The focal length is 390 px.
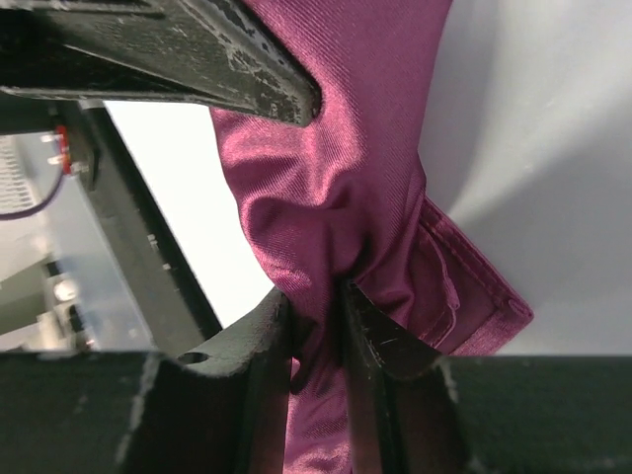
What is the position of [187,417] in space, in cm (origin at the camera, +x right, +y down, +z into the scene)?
(-1.3, 1.9, 4.0)

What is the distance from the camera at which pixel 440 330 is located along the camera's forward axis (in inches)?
5.83

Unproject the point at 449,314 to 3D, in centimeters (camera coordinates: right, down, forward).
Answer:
(4.9, 3.0, 14.4)

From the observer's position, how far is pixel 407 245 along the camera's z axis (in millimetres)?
143

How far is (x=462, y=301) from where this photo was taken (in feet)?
0.458

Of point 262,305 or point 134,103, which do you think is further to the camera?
point 134,103

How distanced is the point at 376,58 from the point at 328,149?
0.027m

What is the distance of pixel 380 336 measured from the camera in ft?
0.289

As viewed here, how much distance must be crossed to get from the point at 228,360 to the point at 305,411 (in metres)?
0.075

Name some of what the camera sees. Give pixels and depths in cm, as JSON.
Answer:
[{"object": "napkin", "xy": [336, 178], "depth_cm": 11.7}]

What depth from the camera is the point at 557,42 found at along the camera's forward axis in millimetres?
100

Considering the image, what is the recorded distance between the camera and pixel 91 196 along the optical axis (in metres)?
0.427

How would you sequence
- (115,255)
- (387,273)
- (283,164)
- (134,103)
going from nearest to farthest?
(283,164), (387,273), (134,103), (115,255)

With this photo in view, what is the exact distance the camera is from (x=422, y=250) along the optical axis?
0.146 metres

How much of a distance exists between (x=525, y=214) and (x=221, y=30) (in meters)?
0.098

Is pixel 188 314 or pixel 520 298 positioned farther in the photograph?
pixel 188 314

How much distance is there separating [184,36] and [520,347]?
136mm

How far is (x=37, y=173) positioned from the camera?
647 mm
